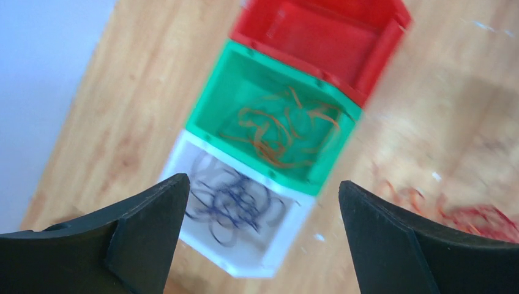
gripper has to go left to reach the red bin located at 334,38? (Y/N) N.
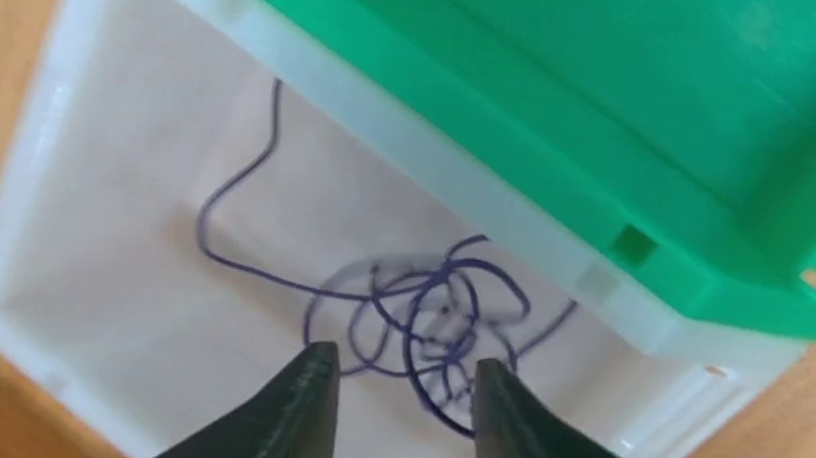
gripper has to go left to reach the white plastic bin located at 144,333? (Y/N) Y.
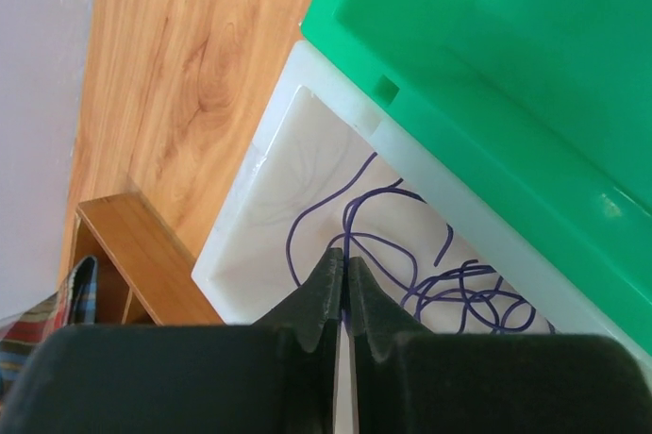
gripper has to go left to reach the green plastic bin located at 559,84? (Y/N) N.
